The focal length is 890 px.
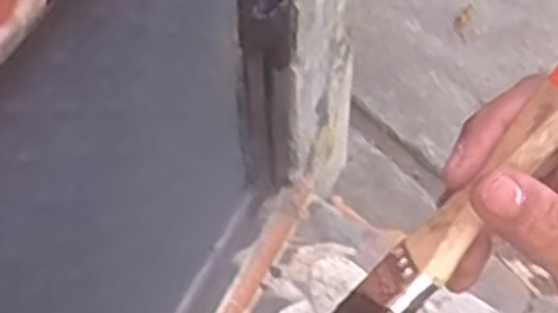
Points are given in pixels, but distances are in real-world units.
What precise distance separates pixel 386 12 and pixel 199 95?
813 mm

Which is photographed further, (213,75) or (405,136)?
(405,136)

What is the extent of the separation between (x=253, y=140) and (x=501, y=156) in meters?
0.614

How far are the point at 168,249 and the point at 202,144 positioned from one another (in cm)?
9.7

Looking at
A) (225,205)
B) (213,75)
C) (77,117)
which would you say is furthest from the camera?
(225,205)

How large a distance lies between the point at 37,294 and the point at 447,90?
3.031 feet

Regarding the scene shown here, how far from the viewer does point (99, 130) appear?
586mm

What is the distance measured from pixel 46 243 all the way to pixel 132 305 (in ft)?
0.616

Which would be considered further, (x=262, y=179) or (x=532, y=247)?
(x=262, y=179)

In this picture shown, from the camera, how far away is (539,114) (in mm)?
252

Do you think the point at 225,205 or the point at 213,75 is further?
the point at 225,205

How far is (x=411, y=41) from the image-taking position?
1440mm

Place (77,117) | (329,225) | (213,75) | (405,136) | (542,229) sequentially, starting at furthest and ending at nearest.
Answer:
1. (405,136)
2. (329,225)
3. (213,75)
4. (77,117)
5. (542,229)

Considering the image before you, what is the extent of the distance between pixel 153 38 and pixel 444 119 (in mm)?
778

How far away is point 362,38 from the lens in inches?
56.01

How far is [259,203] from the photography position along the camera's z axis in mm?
930

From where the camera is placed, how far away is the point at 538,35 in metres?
1.453

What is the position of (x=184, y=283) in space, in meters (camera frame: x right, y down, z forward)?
(-0.086, 0.117, 0.822)

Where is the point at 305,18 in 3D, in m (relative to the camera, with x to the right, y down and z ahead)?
(0.025, -0.130, 0.837)

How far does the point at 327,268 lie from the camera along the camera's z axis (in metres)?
0.947

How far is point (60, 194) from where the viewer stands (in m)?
0.565

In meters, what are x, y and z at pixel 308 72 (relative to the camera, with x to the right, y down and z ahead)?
(0.030, -0.086, 0.910)

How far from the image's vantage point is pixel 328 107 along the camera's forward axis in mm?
1023
